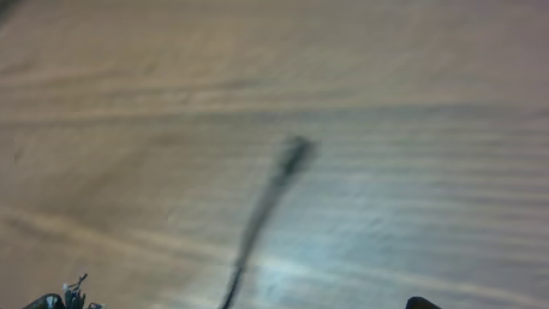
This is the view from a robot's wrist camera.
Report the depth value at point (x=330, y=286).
Approximately 9.0in.
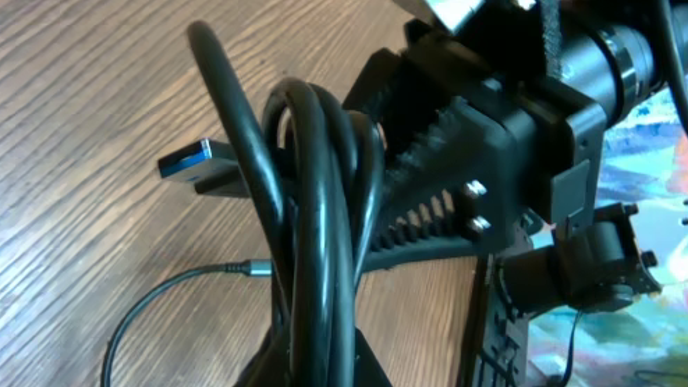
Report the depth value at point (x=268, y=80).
Approximately 16.7in.
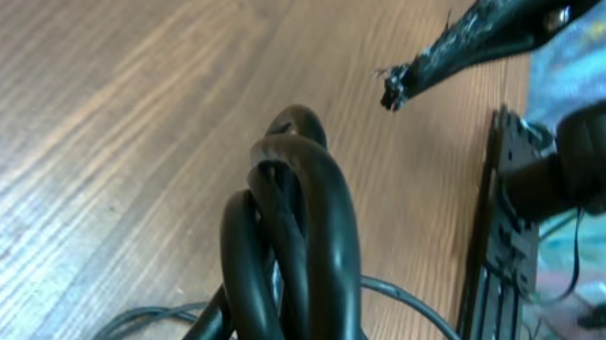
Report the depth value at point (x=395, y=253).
Approximately 15.9in.
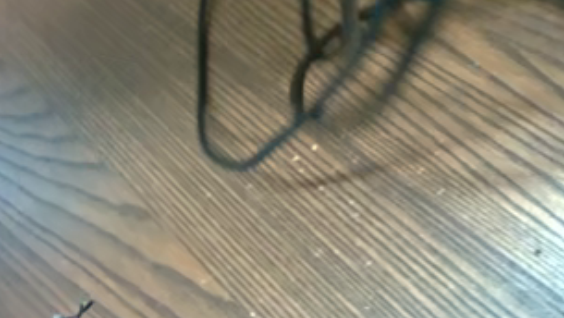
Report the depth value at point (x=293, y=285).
Approximately 10.5in.
